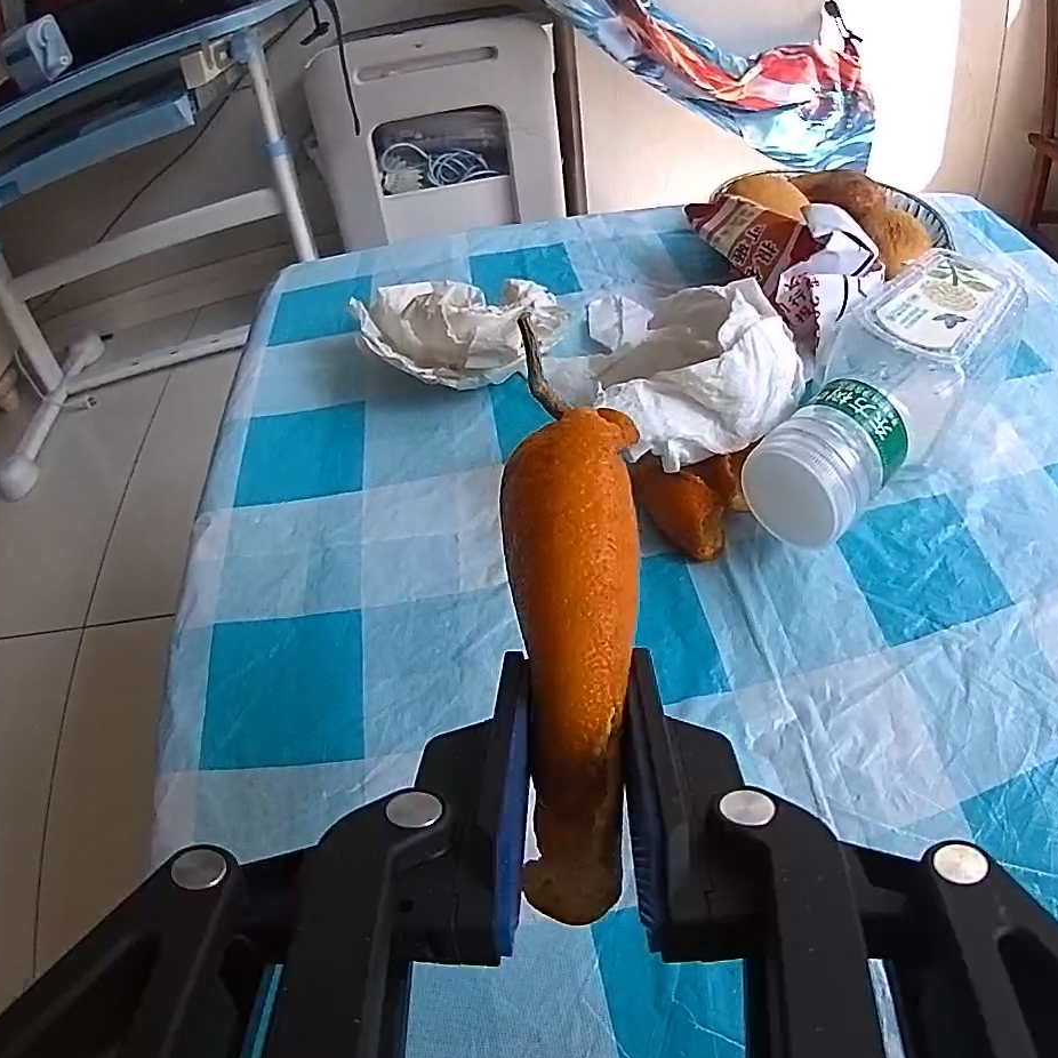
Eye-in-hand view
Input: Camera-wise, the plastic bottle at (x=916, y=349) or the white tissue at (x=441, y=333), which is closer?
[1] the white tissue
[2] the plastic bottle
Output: 2
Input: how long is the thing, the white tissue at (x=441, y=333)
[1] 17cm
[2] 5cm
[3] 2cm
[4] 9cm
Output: 4
